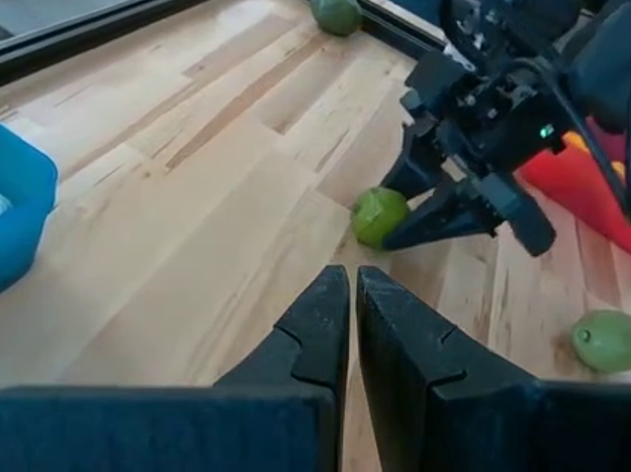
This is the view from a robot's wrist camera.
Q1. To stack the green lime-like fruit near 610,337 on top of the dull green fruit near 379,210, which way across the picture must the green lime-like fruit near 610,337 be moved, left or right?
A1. left

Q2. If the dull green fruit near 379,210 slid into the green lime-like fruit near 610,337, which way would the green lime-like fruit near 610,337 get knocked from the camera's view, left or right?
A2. right

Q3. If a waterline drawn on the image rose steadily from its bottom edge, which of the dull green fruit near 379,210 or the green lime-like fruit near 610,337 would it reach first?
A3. the green lime-like fruit

